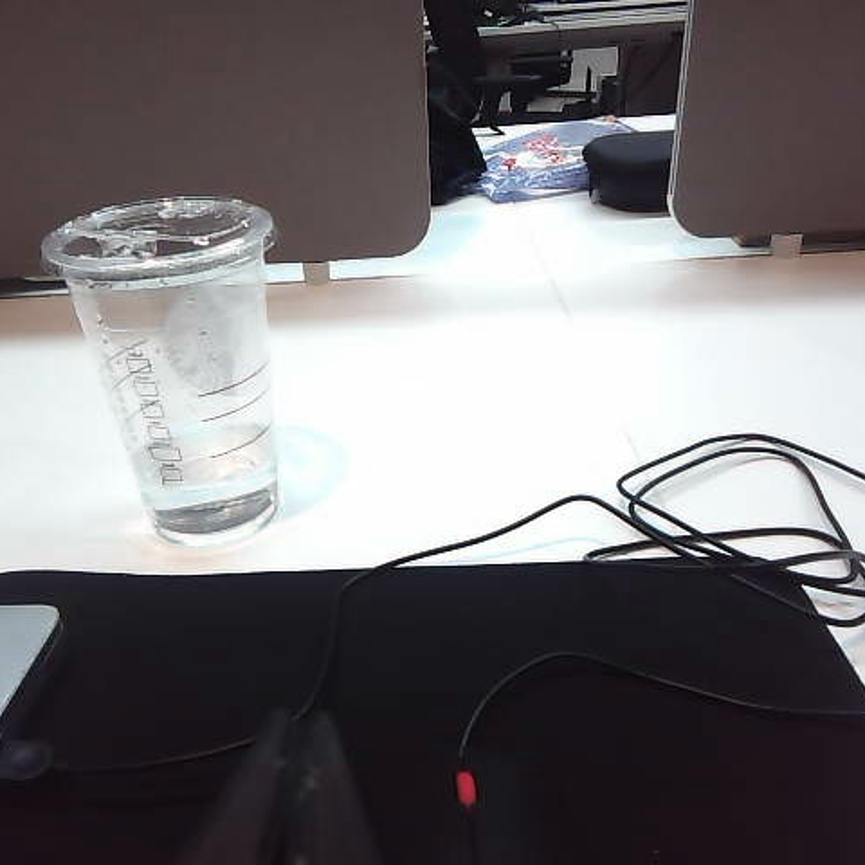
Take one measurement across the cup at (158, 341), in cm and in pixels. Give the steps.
True size ≈ 15.8 cm
Edges: (157, 199), (161, 534)
Size in pixels = √((161 − 157)² + (534 − 199)²) = 335 px
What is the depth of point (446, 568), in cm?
36.1
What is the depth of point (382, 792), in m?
0.263
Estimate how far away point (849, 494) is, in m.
0.404
